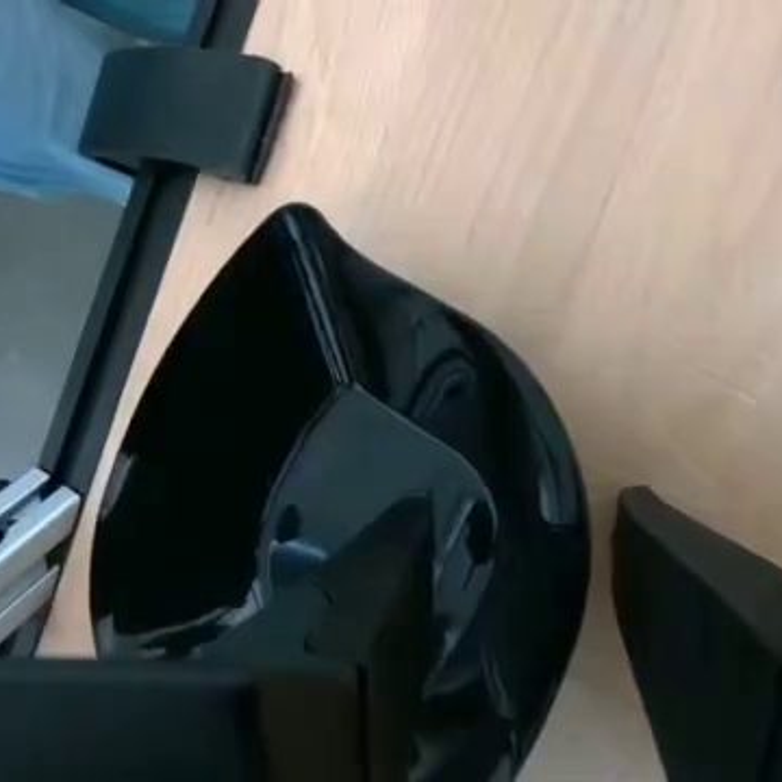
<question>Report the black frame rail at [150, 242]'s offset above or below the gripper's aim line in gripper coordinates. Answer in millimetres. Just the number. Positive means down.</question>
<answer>-32</answer>
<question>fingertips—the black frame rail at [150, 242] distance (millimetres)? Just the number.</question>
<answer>107</answer>
